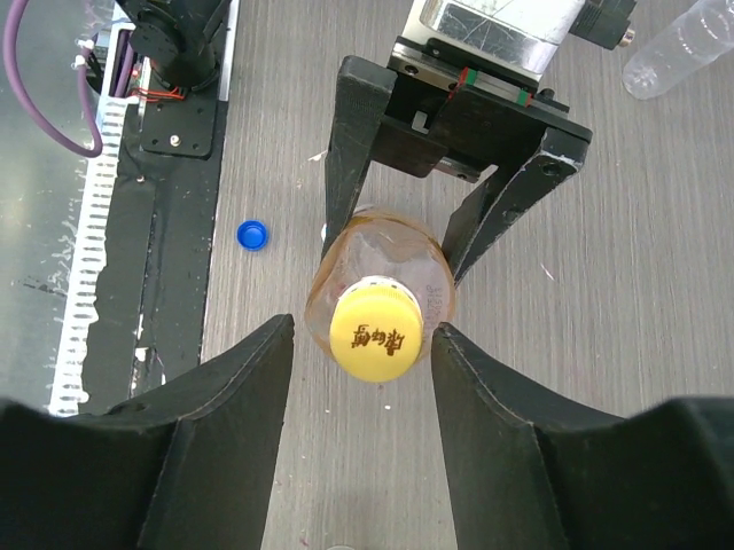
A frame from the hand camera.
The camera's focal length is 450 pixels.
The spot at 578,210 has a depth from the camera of 21in.
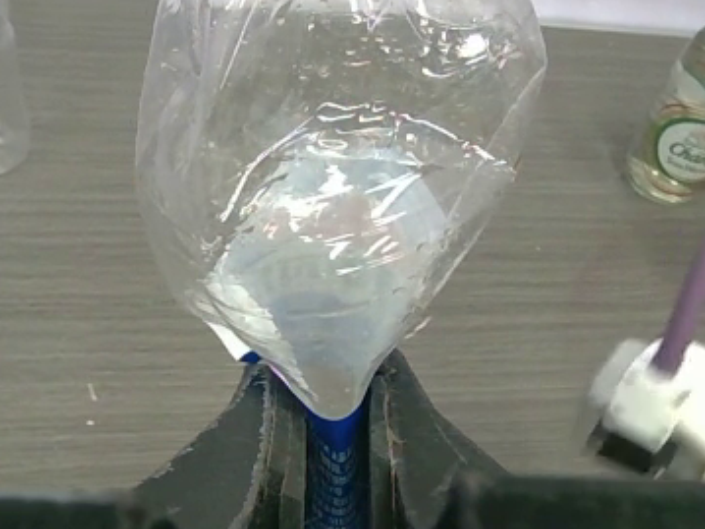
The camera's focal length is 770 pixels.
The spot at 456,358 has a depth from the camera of 18in.
